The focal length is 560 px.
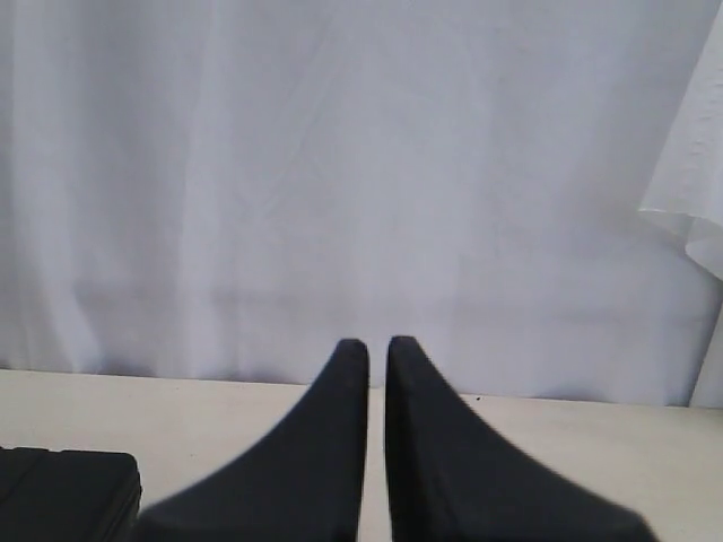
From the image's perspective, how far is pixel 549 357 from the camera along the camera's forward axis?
70.3cm

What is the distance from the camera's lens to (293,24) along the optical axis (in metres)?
0.59

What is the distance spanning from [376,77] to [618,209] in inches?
12.30

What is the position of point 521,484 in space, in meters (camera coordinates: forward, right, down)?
(0.063, 0.018, 0.027)

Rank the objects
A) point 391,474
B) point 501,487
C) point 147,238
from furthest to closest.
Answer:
1. point 147,238
2. point 391,474
3. point 501,487

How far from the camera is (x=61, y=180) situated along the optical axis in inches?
25.55

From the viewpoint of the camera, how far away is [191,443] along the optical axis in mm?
582

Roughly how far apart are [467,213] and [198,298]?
343mm

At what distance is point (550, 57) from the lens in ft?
1.93

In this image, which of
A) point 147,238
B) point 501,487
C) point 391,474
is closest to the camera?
point 501,487

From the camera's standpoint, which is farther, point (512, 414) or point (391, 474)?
point (512, 414)

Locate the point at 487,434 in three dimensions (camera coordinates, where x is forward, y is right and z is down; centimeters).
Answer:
(7.8, 1.8, 2.6)

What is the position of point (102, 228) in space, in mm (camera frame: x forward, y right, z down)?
(667, -307, -23)

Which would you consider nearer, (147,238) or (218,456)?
(218,456)

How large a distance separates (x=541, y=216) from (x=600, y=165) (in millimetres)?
83

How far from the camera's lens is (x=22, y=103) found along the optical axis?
0.62 m

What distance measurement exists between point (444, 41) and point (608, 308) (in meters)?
0.37

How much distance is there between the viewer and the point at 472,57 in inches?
23.24

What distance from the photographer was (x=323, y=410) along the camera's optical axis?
85 millimetres

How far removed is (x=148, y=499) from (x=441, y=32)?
53.2 centimetres

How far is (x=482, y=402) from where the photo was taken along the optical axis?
0.70 metres

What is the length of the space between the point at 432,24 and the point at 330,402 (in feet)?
1.85
